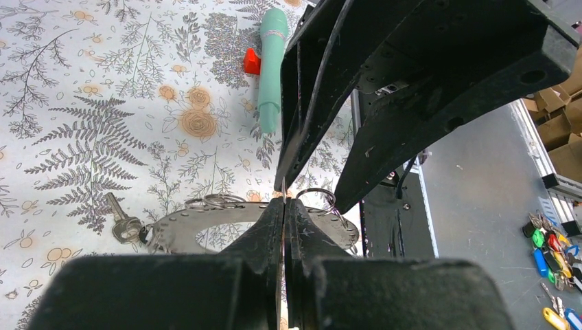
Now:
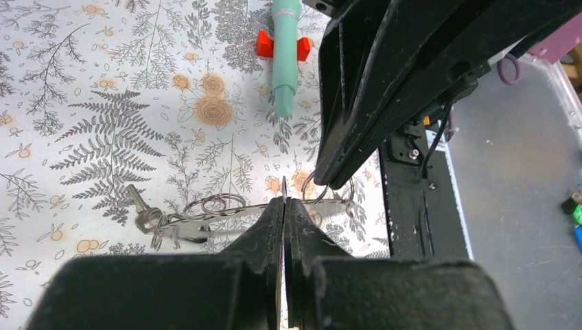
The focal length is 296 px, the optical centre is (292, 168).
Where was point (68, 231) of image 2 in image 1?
[39, 238]
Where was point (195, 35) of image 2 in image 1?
[184, 48]
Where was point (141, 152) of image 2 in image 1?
[123, 161]
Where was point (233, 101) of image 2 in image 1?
[218, 115]
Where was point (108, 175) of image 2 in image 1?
[86, 182]
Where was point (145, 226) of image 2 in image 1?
[122, 235]
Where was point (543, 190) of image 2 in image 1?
[506, 213]
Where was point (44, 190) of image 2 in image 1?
[16, 194]
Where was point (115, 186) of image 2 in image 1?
[93, 193]
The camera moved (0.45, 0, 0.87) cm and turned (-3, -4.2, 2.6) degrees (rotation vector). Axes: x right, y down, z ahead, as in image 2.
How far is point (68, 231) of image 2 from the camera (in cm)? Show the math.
Same point in image 1: (39, 238)
Lens distortion: small
With the camera's turn undone = (39, 238) rotated by (3, 4.2, -2.6) degrees = (80, 229)
Shift in x = 80 - 68 = 12 px
Pixels from centre = 80 - 292 = -212 px
Depth = (focal length * move right - pixels from centre * move ahead) / shift = (296 * 0.45 - (-212) * 0.87) / 12 = (133.2 - (-184.44)) / 12 = 317.64 / 12 = 26.5 cm
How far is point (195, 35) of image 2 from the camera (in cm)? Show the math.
Same point in image 1: (184, 48)
Lens distortion: small
With the camera's turn undone = (184, 48) rotated by (3, 4.2, -2.6) degrees = (200, 37)
Shift in x = 200 - 195 = 5 px, too small to triangulate
Depth by eye ~ 40.6 cm
